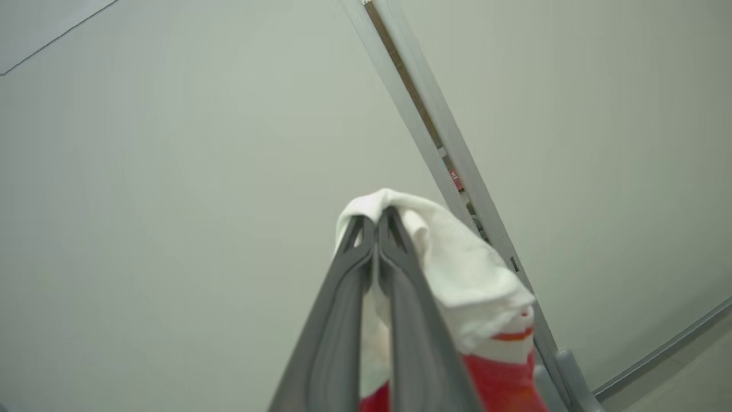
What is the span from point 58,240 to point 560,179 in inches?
37.38

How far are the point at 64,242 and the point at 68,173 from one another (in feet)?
0.426

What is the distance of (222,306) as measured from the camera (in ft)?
1.684

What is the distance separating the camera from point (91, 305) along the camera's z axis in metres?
0.498

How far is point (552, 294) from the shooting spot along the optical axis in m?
0.561

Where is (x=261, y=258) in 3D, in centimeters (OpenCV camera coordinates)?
(-19.1, 11.5, 50.6)

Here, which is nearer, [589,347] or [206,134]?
[206,134]

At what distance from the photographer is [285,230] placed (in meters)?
0.502

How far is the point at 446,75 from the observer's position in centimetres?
48.9

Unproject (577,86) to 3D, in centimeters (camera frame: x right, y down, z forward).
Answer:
(39.5, -20.5, 50.7)

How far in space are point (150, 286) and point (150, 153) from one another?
245 mm

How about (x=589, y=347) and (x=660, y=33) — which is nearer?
(x=660, y=33)

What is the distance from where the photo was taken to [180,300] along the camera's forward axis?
19.94 inches

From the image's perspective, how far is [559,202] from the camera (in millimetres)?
535

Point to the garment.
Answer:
(469, 275)

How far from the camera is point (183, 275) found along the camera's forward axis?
1.643 ft

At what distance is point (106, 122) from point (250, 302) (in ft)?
1.320

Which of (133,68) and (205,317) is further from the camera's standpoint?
(205,317)
